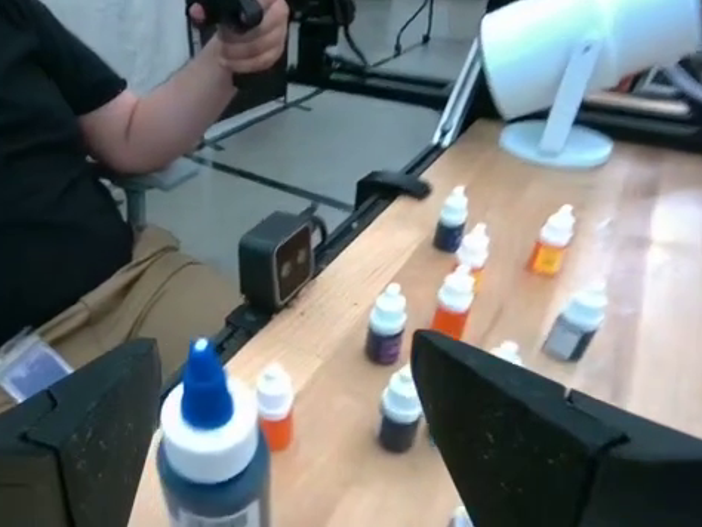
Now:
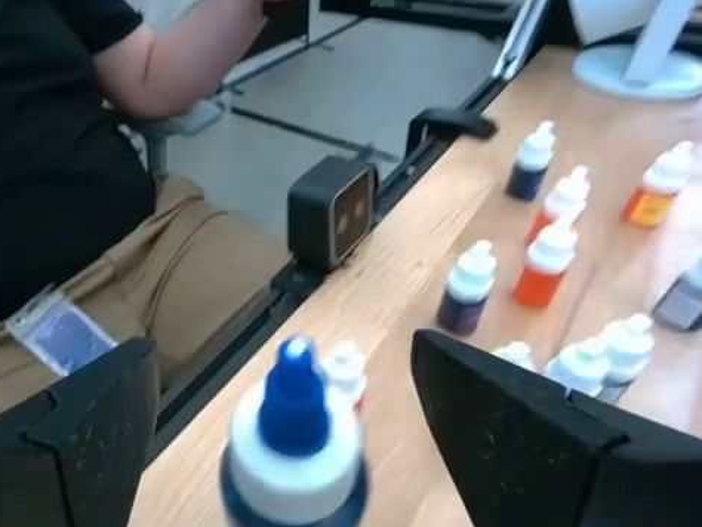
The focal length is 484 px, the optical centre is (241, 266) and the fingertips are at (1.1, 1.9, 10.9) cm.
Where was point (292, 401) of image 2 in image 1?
[200, 383]
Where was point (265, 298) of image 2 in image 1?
[220, 334]
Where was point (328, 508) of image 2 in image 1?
[235, 466]
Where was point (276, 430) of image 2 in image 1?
[193, 407]
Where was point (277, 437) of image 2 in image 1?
[195, 413]
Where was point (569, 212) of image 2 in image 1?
[472, 261]
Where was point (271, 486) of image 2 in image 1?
[192, 450]
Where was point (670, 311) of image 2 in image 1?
[555, 344]
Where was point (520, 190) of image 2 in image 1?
[444, 243]
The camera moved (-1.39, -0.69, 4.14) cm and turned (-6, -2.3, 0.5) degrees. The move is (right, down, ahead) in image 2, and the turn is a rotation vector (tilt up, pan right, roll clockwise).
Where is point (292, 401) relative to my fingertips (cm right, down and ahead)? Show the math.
Match in image 1: (200, 383)
Lens distortion: small
Corrected for the turn = (200, 383) rotated by (6, 2.3, -0.5) degrees = (221, 331)
Shift in x = 221 - 292 = -71 px
Pixels from centre = 221 - 241 = -20 px
Depth = (focal length · move right - pixels from centre · move ahead) / shift = (484 · (-1.39) - (-20) · 4.14) / (-71) = (-672.76 - (-82.8)) / (-71) = -589.96 / (-71) = 8.3 cm
Right of the camera = (x - centre x) · depth / focal length = (292 - 241) · 8.3 / 484 = 0.9 cm
Down from the camera = (y - centre y) · depth / focal length = (401 - 266) · 8.3 / 484 = 2.3 cm
Offset = (right, down, depth) - fingertips = (0.9, 2.3, 8.3) - (1.1, 1.9, 10.9) = (-0.2, 0.4, -2.6) cm
Is that point where the fingertips would close? maybe
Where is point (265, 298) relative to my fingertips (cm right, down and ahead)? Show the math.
Match in image 1: (220, 334)
Lens distortion: small
Corrected for the turn = (220, 334) rotated by (6, 2.3, -0.5) degrees = (240, 283)
Shift in x = 240 - 265 = -25 px
Pixels from centre = 240 - 241 = -1 px
Depth = (focal length · move right - pixels from centre · move ahead) / shift = (484 · (-1.39) - (-1) · 4.14) / (-25) = (-672.76 - (-4.14)) / (-25) = -668.62 / (-25) = 26.7 cm
Right of the camera = (x - centre x) · depth / focal length = (265 - 241) · 26.7 / 484 = 1.3 cm
Down from the camera = (y - centre y) · depth / focal length = (298 - 266) · 26.7 / 484 = 1.8 cm
Offset = (right, down, depth) - fingertips = (1.3, 1.8, 26.7) - (1.1, 1.9, 10.9) = (0.2, -0.1, 15.8) cm
Is that point where the fingertips would close? no
